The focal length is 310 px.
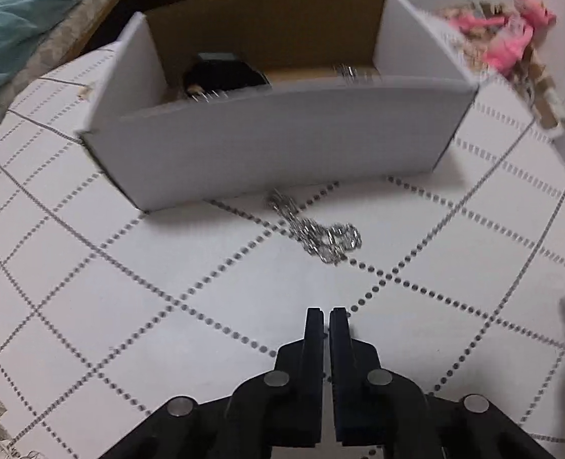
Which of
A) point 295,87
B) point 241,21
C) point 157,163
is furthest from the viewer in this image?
point 241,21

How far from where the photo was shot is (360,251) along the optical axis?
153 mm

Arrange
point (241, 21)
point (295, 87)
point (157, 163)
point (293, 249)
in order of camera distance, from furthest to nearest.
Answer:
point (241, 21) → point (293, 249) → point (157, 163) → point (295, 87)

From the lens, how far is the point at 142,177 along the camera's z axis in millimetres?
141

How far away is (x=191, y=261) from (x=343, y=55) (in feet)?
0.607

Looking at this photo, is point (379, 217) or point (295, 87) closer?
point (295, 87)

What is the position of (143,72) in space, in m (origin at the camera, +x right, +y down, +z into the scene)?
(-0.093, -0.100, 0.169)

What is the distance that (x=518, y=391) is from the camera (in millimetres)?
111

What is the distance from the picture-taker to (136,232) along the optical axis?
0.165 meters

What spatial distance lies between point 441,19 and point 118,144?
372 mm

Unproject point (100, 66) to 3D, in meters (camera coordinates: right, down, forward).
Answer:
(-0.198, -0.170, 0.255)

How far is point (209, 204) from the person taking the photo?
16.9 centimetres

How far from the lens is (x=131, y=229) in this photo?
165mm

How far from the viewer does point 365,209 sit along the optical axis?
16.4 centimetres

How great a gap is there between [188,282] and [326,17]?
194 mm

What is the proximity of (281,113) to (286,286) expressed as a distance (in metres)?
0.079

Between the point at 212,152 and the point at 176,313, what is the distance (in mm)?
78

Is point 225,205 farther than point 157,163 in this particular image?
Yes

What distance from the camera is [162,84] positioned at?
0.669ft

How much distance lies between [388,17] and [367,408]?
0.744ft

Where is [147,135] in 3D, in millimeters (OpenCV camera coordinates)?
(-57, -39, 117)

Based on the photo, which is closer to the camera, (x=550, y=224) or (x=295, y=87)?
(x=295, y=87)

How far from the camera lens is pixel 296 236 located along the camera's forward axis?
15.8 cm
